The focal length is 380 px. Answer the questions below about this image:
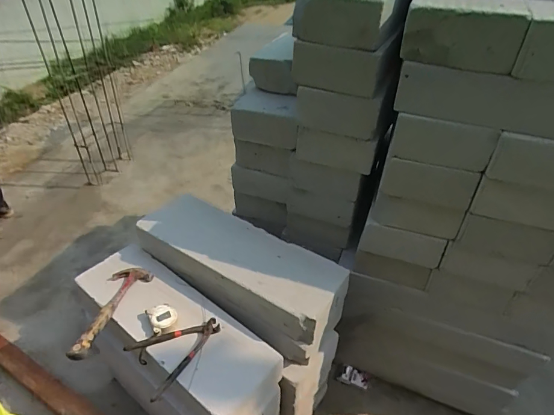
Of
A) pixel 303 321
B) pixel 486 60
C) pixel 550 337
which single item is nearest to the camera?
pixel 486 60

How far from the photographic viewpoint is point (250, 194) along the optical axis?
1281mm

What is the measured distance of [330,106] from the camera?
94.6cm

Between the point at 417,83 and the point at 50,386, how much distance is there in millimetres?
1461

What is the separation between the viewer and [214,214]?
1.160 meters

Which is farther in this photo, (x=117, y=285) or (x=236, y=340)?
(x=117, y=285)

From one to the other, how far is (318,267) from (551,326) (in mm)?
605

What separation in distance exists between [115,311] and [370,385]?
0.941 m

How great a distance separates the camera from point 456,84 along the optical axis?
2.411ft

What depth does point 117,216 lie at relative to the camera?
7.844 ft

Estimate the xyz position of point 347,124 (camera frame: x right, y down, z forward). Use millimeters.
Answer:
(174, -207, 950)

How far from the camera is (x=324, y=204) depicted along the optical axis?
3.685ft

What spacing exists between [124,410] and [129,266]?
60.5 centimetres

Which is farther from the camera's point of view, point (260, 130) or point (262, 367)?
point (260, 130)

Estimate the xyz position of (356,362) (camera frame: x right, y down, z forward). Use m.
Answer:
(0.293, 0.569, 1.405)

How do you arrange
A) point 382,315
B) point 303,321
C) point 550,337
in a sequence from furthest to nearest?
point 382,315 > point 550,337 > point 303,321

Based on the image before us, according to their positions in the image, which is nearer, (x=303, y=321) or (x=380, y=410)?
(x=303, y=321)

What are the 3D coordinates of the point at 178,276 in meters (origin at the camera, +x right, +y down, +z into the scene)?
(-0.291, 0.206, 1.133)

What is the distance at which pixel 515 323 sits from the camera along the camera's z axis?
1008 mm

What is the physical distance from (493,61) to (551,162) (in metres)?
0.233

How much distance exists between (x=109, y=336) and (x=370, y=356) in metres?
0.876

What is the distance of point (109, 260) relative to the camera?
1182mm

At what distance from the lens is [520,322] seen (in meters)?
1.000
